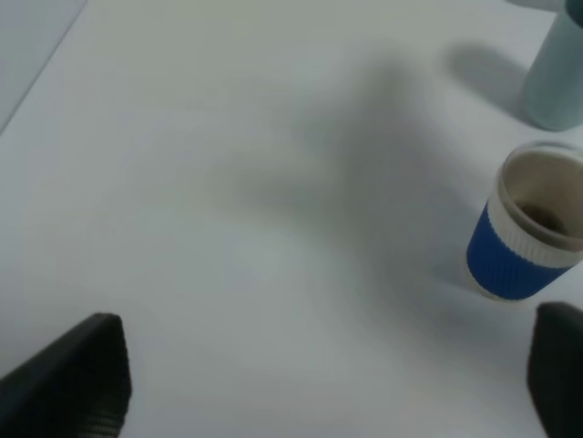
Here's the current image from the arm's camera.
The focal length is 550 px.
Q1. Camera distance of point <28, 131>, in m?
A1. 0.534 m

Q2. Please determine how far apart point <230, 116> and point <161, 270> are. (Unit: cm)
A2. 17.9 cm

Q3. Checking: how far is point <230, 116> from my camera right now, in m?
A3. 0.548 m

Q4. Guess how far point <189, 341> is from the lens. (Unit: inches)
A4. 16.3 in

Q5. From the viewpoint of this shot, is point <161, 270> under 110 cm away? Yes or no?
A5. Yes

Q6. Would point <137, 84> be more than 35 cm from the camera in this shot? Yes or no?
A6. Yes

